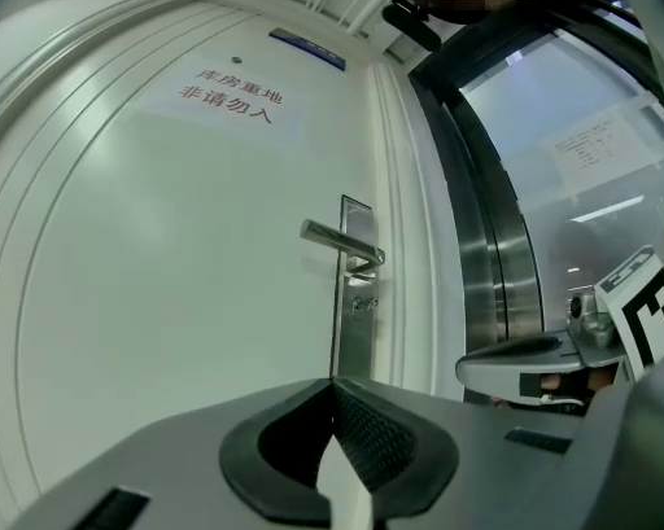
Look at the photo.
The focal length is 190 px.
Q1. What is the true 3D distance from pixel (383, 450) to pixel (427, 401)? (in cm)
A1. 2.9 cm

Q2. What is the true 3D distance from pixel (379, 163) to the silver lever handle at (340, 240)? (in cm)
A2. 30.0 cm

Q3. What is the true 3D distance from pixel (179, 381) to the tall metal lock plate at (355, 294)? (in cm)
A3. 26.1 cm

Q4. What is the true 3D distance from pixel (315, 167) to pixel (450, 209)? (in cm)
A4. 44.3 cm

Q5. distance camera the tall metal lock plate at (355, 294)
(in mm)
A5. 300 mm

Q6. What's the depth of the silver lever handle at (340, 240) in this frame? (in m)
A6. 0.239 m

